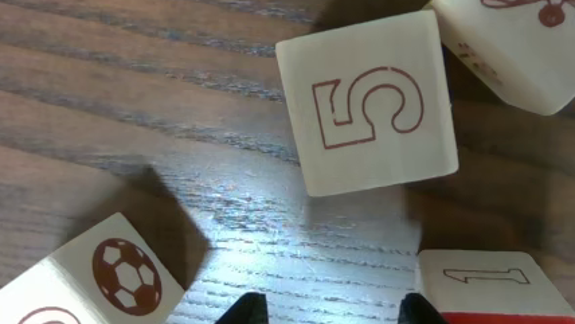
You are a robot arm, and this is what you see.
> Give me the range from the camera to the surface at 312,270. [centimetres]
roughly 12.1 cm
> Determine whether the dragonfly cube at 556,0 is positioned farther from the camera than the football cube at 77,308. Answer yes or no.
no
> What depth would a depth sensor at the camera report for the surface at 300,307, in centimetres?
roughly 12.4 cm
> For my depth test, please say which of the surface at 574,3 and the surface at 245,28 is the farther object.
the surface at 245,28
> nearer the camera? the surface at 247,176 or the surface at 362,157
the surface at 362,157
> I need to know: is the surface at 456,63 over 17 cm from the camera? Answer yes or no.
no
